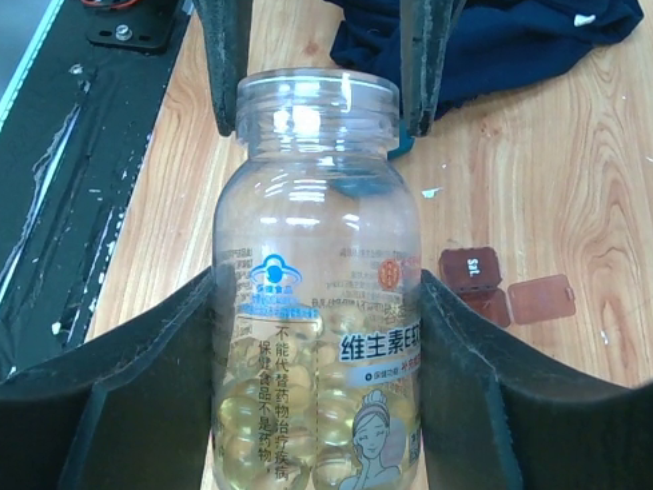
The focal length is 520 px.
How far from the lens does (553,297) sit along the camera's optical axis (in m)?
0.33

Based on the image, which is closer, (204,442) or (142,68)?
(204,442)

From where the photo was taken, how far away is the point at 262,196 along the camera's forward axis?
108mm

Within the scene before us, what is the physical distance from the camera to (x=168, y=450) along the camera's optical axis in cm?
9.9

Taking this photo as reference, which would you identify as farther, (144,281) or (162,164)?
(162,164)

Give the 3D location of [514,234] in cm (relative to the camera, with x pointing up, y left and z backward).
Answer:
(0.8, -14.2, -38.7)

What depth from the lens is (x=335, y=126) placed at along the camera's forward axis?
0.11m

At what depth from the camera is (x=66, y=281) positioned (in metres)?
0.37

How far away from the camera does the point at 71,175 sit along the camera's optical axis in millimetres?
398

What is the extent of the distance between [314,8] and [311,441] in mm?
451

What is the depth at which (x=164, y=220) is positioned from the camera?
1.262ft

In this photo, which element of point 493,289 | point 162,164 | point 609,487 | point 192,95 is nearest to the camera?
point 609,487

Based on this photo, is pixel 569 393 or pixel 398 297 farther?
pixel 398 297

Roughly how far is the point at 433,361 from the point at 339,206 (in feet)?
0.12

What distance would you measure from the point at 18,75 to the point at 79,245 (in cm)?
17.3

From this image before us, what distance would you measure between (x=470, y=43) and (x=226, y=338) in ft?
1.15

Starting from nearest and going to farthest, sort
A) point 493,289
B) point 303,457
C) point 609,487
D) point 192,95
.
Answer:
point 609,487 → point 303,457 → point 493,289 → point 192,95

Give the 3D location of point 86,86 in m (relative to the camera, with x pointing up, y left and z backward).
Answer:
(0.133, 0.200, -0.430)

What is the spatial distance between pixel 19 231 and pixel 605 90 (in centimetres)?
49.1

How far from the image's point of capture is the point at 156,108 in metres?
0.42

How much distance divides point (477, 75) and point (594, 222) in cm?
14.7

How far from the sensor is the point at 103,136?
412 millimetres

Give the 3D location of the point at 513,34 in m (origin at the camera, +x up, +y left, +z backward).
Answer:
(0.169, -0.150, -0.400)
